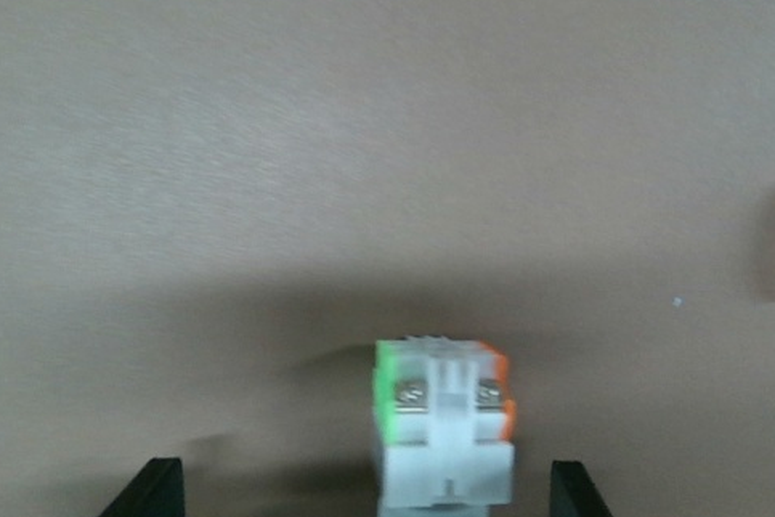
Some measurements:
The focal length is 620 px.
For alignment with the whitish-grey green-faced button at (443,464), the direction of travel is right.
